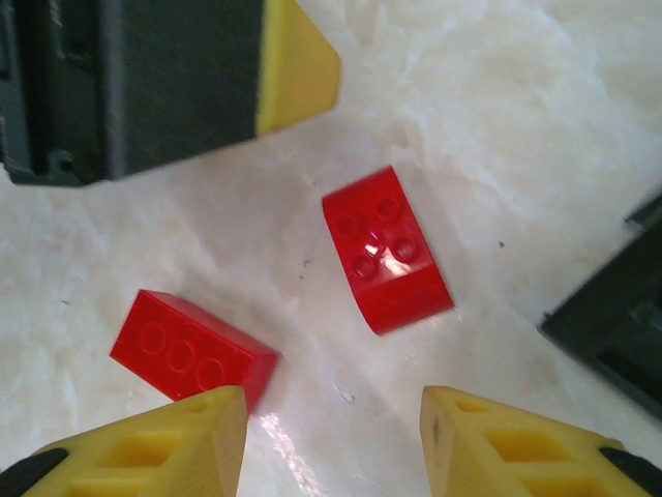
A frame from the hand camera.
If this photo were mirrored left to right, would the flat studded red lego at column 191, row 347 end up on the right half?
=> yes
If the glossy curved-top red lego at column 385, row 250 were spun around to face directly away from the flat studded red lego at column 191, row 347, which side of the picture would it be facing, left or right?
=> right
